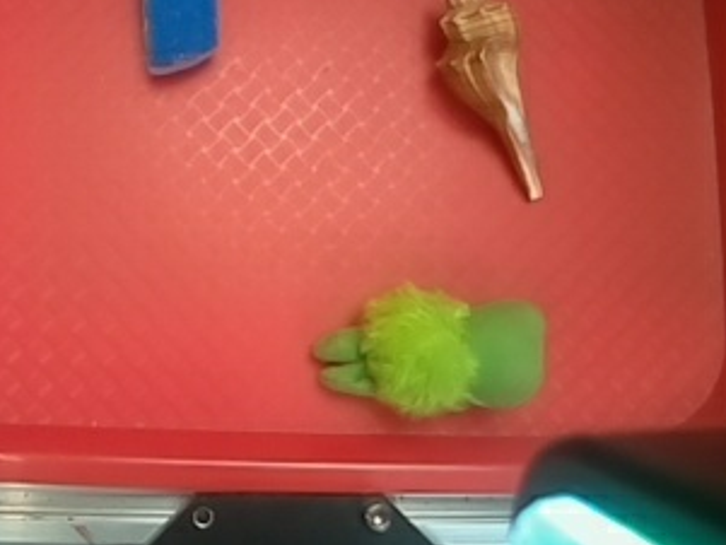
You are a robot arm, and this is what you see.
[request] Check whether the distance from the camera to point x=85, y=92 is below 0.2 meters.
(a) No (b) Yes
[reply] (a) No
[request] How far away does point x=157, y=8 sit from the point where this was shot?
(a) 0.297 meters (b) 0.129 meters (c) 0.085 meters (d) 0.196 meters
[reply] (a) 0.297 meters
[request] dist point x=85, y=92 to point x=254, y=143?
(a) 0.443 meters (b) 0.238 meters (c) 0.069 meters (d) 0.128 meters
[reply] (c) 0.069 meters
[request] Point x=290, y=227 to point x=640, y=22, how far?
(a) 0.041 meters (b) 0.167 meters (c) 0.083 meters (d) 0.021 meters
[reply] (b) 0.167 meters
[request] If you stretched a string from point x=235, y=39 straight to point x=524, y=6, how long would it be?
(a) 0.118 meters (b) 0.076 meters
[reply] (a) 0.118 meters
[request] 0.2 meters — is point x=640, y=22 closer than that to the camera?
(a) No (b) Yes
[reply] (a) No
